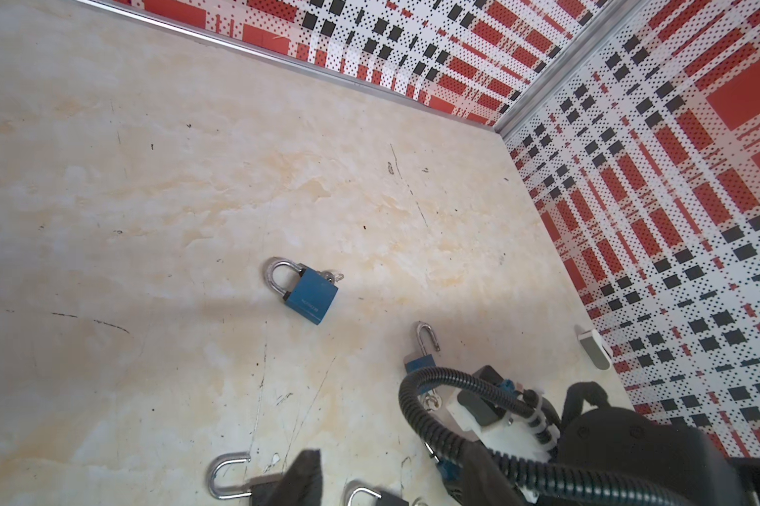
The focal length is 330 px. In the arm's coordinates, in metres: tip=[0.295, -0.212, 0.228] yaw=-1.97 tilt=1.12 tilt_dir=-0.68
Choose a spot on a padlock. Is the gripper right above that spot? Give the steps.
Padlock: pixel (310, 298)
Going straight down, the gripper lands at: (247, 500)
Error right in the image: about 0.022 m
Error up in the image: about 0.159 m
Image right, in the arm's axes = (cos(yaw), sin(yaw)) = (cos(-1.97), sin(-1.97)) = (-0.389, -0.921)
Image up, in the arm's axes = (-sin(yaw), cos(yaw)) = (0.921, -0.389)
Move = error right * image right + error up * image up = 0.022 * (-0.389, -0.921) + 0.159 * (0.921, -0.389) = (0.138, -0.082) m
New position = tip + move = (0.295, -0.212) + (0.138, -0.082) = (0.433, -0.294) m
Distance to move = sqrt(0.138^2 + (-0.082)^2) = 0.161 m
Lined up (within 0.02 m)? 0.161 >= 0.02, so no
